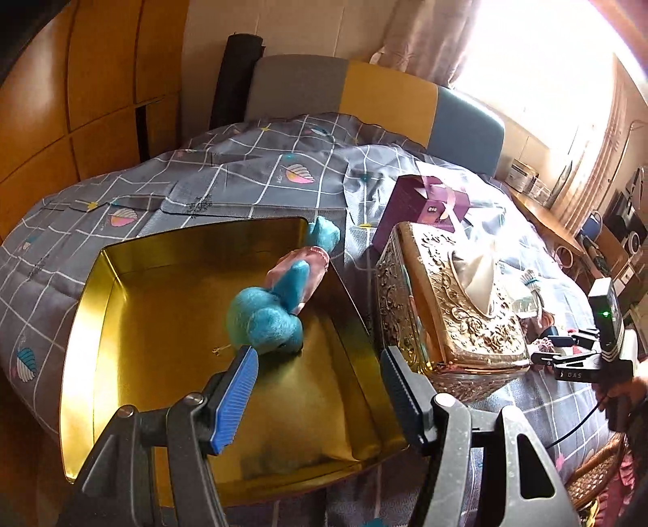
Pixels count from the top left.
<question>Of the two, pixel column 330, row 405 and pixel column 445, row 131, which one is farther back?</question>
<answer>Seen from the camera, of pixel column 330, row 405 and pixel column 445, row 131 the further one is pixel column 445, row 131.</answer>
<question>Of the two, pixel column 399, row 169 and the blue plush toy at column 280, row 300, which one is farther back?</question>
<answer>Seen from the camera, of pixel column 399, row 169 and the blue plush toy at column 280, row 300 the further one is pixel column 399, row 169.</answer>
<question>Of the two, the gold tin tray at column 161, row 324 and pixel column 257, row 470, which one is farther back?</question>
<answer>Seen from the camera, of the gold tin tray at column 161, row 324 and pixel column 257, row 470 the further one is the gold tin tray at column 161, row 324.</answer>
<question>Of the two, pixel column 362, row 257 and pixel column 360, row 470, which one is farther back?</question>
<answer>Seen from the camera, of pixel column 362, row 257 and pixel column 360, row 470 the further one is pixel column 362, row 257.</answer>
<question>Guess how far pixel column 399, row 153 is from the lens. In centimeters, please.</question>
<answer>Pixel column 399, row 153 is at a depth of 67.3 centimetres.</answer>
